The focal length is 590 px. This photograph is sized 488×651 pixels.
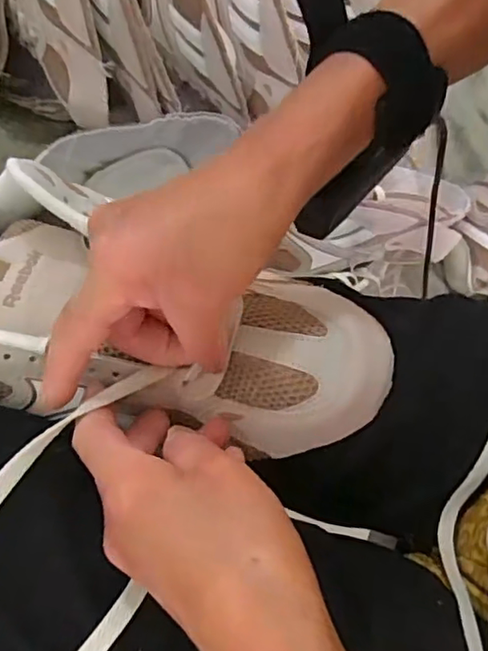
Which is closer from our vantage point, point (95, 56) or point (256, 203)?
point (256, 203)

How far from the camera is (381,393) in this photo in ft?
0.952

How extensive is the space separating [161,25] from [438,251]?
0.341m

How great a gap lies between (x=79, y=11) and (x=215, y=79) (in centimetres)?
12.3

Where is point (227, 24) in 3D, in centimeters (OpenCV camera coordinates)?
(-1.4, -25.0, 51.1)

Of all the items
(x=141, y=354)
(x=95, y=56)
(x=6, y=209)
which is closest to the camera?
(x=141, y=354)

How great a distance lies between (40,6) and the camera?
49.7 centimetres

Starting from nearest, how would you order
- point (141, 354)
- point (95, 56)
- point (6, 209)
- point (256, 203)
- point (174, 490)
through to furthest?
point (174, 490) < point (256, 203) < point (141, 354) < point (6, 209) < point (95, 56)

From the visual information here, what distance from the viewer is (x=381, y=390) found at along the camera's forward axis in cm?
29.0

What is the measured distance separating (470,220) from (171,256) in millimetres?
504

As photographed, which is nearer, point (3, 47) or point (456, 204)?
point (3, 47)

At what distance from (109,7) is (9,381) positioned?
367 millimetres

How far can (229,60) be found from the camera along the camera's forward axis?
20.47 inches

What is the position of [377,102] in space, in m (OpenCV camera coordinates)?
(0.051, -0.085, 0.235)

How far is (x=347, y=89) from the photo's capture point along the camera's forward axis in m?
0.229

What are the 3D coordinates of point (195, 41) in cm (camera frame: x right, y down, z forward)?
(-4.1, -23.8, 51.2)

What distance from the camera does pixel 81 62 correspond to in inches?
20.06

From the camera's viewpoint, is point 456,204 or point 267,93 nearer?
point 267,93

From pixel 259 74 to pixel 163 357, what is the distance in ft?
1.181

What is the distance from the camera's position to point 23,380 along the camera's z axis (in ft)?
0.851

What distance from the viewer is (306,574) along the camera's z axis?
0.177 meters

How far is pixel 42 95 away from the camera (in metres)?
0.611
